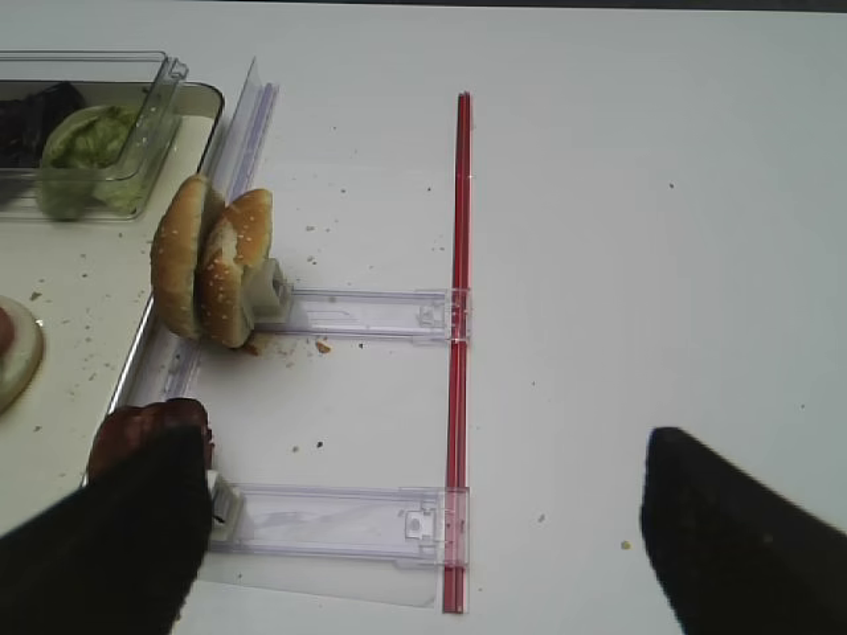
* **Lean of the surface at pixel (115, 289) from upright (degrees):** 89 degrees
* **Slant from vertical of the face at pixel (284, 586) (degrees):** 90 degrees
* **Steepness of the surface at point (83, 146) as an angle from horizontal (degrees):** 18 degrees
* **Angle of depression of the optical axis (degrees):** 55 degrees
